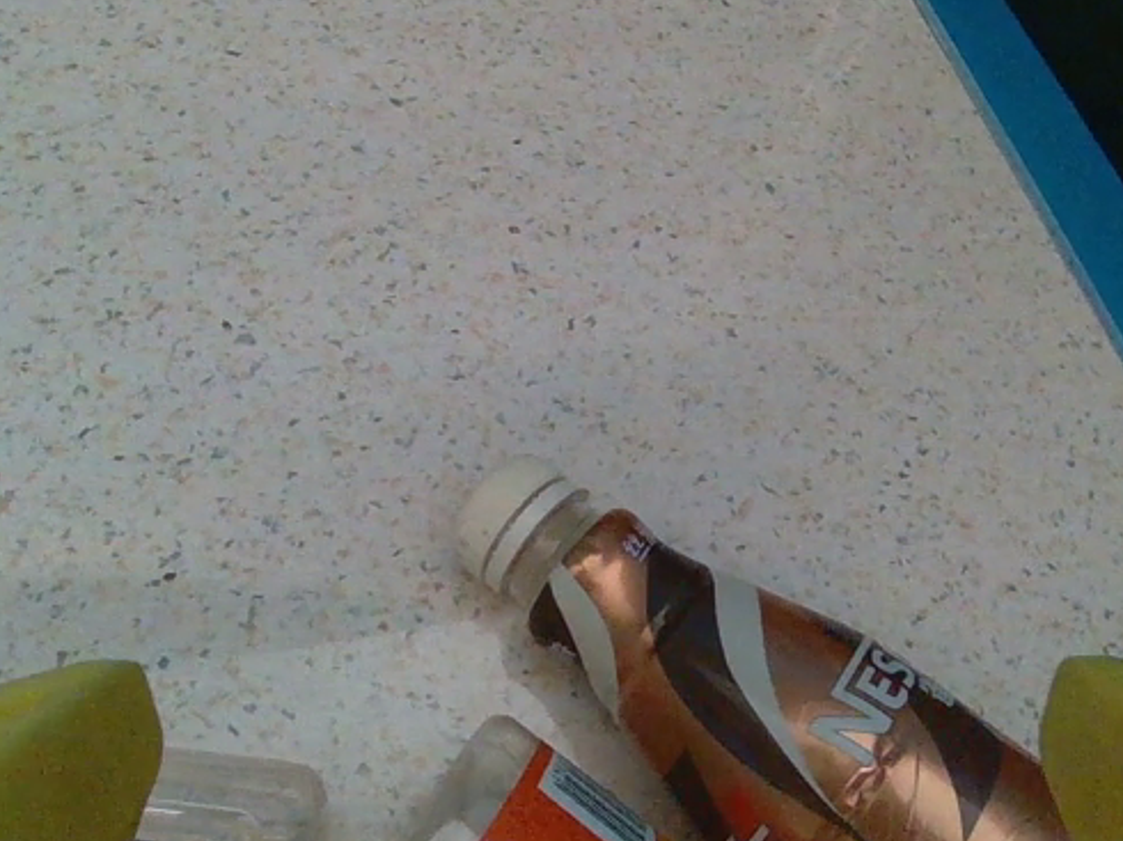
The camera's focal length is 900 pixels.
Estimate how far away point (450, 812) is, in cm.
14.9
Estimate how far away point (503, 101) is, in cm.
32.0
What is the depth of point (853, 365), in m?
0.291
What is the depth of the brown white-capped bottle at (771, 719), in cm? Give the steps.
Actual span ≈ 5.0 cm
Edge pixels: (694, 823), (843, 625)
Span in the image = √((843 − 694)² + (823 − 625)²) = 248 px
Distance from the camera = focal length × actual span / span in the image = 900 × 5.0 / 248 = 18.1 cm
